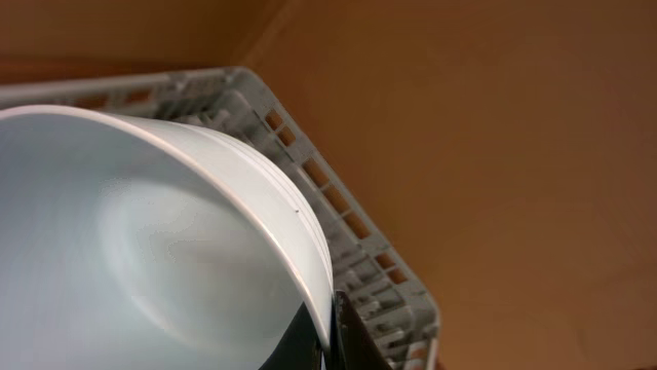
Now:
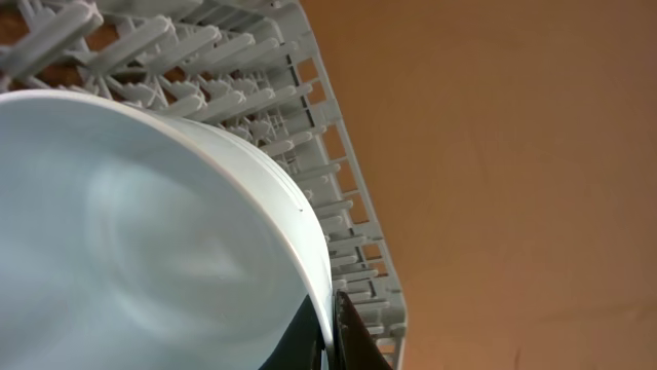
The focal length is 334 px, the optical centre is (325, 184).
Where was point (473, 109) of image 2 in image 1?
[434, 102]
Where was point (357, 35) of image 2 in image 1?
[314, 72]
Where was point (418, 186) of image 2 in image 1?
[411, 187]
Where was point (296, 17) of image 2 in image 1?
[250, 82]
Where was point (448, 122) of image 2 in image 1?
[416, 121]
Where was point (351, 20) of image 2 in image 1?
[305, 62]
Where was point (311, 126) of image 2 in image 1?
[292, 162]
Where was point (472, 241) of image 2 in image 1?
[481, 225]
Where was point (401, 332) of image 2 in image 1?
[433, 333]
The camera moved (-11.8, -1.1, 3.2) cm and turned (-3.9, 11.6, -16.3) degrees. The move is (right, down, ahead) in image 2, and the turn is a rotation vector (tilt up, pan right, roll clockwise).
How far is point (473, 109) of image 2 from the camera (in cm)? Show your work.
Same point in image 1: (434, 102)
Lens distortion: small
With the camera's turn undone = (434, 102) rotated by (3.9, -11.6, 16.3) degrees = (386, 106)
Disparity in x = 386 - 473 = -87 px
Pixels from centre = 386 - 325 = 61 px
Depth = (focal length * move right - pixels from centre * move ahead) / disparity = (334 * (-11.8) - 61 * 3.2) / (-87) = (-3941.2 - 195.2) / (-87) = -4136.4 / (-87) = 47.5 cm
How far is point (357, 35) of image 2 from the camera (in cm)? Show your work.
Same point in image 1: (314, 72)
Lens distortion: small
With the camera's turn undone = (314, 72) rotated by (3.9, -11.6, 16.3) degrees = (282, 36)
Disparity in x = 282 - 357 = -75 px
Pixels from centre = 282 - 325 = -43 px
Depth = (focal length * move right - pixels from centre * move ahead) / disparity = (334 * (-11.8) - (-43) * 3.2) / (-75) = (-3941.2 - (-137.6)) / (-75) = -3803.6 / (-75) = 50.7 cm
